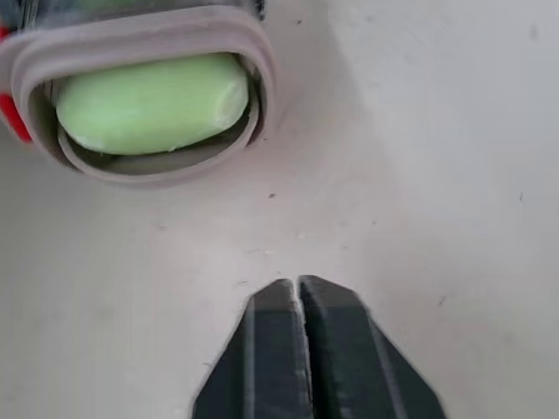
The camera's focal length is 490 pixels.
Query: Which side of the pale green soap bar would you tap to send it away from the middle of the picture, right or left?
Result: Right
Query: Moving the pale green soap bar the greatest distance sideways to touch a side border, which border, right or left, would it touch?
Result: Right
